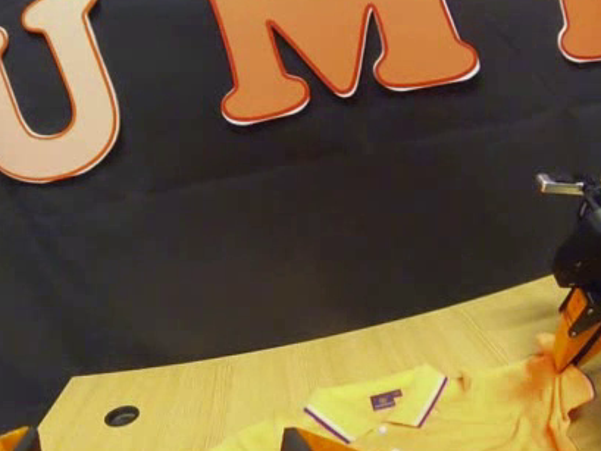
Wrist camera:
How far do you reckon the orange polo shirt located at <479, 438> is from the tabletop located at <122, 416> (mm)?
Approximately 508 mm

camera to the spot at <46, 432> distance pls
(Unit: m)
Approximately 0.581 m

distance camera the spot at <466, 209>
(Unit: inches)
Approximately 28.2 in

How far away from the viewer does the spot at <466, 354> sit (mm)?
Approximately 642 mm

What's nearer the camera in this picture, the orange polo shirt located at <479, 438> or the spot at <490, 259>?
The orange polo shirt located at <479, 438>

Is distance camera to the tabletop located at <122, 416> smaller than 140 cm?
Yes

